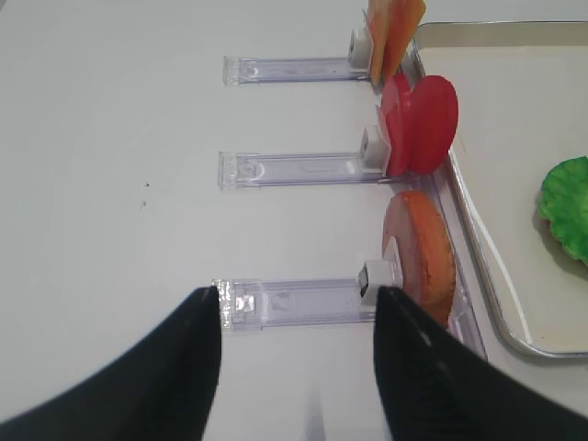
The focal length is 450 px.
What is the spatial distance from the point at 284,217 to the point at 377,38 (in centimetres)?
19.8

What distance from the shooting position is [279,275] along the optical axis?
1.122 feet

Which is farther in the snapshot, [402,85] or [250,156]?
[250,156]

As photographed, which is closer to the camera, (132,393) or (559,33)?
(132,393)

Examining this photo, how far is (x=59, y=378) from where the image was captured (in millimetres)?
297

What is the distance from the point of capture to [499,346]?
0.31 metres

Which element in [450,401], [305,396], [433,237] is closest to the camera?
[450,401]

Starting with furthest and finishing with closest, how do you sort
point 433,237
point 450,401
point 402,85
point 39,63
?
point 39,63, point 402,85, point 433,237, point 450,401

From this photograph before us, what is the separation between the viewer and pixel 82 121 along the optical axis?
17.10 inches

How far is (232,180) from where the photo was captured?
395 millimetres

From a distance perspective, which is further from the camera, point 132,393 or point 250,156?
point 250,156

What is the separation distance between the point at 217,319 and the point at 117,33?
1.630 feet

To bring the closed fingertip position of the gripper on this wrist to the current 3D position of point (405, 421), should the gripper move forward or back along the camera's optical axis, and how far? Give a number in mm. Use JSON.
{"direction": "back", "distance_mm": 27}

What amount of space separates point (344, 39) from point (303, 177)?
201 mm

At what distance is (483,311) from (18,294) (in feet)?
1.11

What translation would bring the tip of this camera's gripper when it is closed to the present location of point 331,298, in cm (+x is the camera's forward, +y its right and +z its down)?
(21.0, 2.5, 4.4)

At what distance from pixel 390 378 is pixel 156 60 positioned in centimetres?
46.6

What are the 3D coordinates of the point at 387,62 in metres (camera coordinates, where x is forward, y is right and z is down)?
(0.443, 0.090, -0.135)

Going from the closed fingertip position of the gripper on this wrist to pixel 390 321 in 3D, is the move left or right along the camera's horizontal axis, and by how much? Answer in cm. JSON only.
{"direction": "right", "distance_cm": 2.0}

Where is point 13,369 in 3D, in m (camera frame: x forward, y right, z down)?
(0.300, -0.187, 0.112)

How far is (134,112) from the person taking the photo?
1.453 feet

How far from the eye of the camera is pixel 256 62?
48.8 centimetres

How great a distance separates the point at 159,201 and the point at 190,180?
1.28 inches

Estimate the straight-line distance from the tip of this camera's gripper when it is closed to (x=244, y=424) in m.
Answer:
0.20

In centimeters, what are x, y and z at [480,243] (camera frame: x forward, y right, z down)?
(34.7, 14.2, 3.2)

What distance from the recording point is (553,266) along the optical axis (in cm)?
34.8

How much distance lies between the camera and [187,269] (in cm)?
34.4
